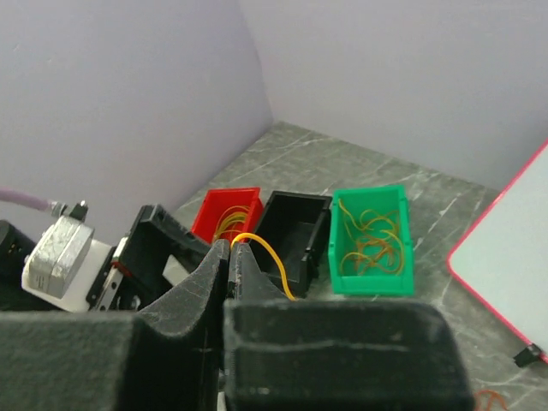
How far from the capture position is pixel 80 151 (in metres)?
0.70

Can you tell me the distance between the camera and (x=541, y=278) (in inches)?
19.49

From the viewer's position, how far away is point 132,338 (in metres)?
0.03

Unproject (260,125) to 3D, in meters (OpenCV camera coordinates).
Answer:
(-0.038, -0.221, 1.023)

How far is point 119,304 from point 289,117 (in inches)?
31.33

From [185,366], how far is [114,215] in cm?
82.7

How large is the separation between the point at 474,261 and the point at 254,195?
15.29 inches

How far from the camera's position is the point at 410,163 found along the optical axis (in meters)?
0.78

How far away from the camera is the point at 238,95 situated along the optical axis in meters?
0.93

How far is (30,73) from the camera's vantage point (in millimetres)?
596

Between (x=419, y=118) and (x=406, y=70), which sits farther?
(x=419, y=118)

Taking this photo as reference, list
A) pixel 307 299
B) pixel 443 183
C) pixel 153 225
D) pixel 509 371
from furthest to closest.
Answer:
pixel 443 183 > pixel 307 299 > pixel 509 371 > pixel 153 225

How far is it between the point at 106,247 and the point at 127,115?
1.805 ft

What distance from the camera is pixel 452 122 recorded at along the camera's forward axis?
0.67m

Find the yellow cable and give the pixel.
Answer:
(278, 262)

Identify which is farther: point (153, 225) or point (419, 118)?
point (419, 118)

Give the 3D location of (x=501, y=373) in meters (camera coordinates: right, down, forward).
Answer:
(0.290, 0.215, 0.494)

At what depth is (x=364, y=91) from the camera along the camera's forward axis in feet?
2.49
